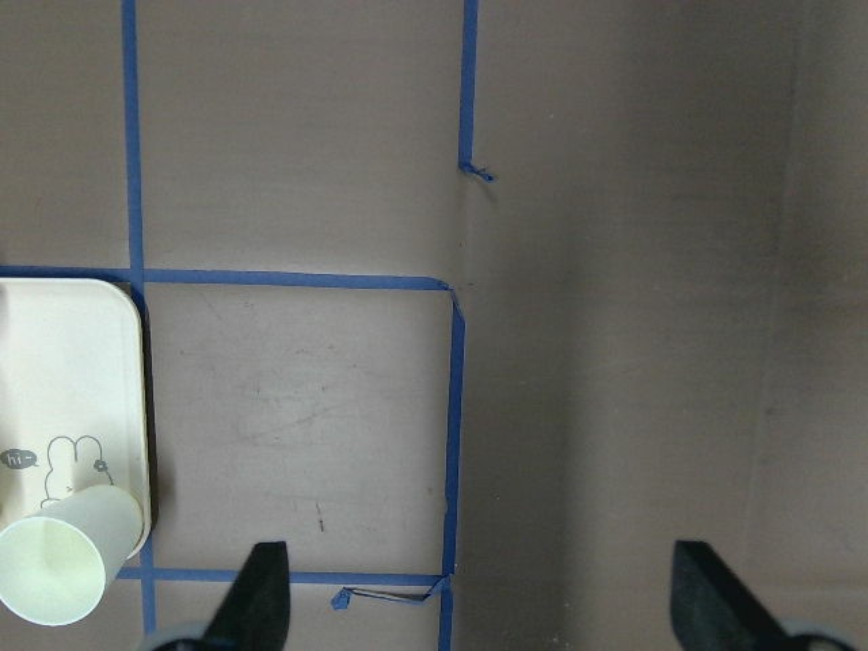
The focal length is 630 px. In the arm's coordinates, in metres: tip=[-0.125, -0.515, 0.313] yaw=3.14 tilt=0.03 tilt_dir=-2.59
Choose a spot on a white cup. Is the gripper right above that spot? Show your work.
White cup: pixel (64, 552)
Where the gripper would land: (447, 362)
Gap right in the image ≈ -0.294 m
Gap up in the image ≈ -0.137 m
Image right, in the arm's axes = (cos(yaw), sin(yaw)) = (cos(3.14), sin(3.14)) = (-1.000, 0.002)
Image up, in the arm's axes = (-sin(yaw), cos(yaw)) = (-0.002, -1.000)
Move = gap right × image right + gap up × image up = -0.294 × (-1.000, 0.002) + (-0.137) × (-0.002, -1.000) = (0.294, 0.136) m
New position = tip + move = (-0.125, -0.515) + (0.294, 0.136) = (0.169, -0.379) m
Length of the move = √(0.294² + 0.136²) = 0.324 m
Lined up (within 0.02 m)? 0.324 ≥ 0.02, so no
